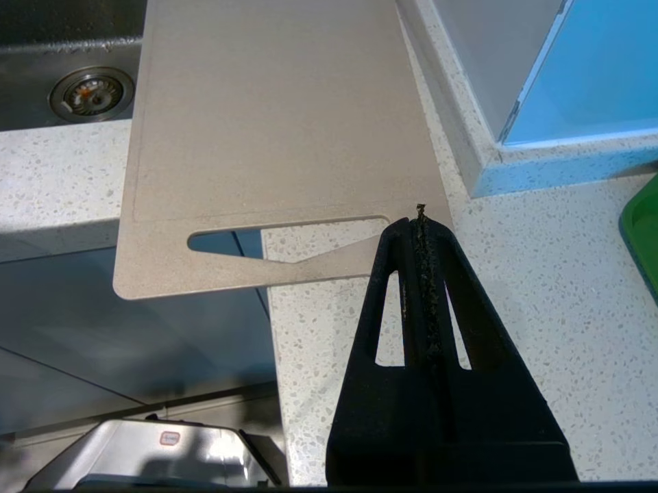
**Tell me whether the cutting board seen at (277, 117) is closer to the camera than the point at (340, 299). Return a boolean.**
False

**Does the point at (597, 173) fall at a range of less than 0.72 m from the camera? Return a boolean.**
True

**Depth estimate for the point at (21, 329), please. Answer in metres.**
I'd say 0.495 m.

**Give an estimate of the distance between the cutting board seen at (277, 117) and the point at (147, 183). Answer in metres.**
Around 0.111 m.

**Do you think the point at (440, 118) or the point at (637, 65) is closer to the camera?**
The point at (637, 65).

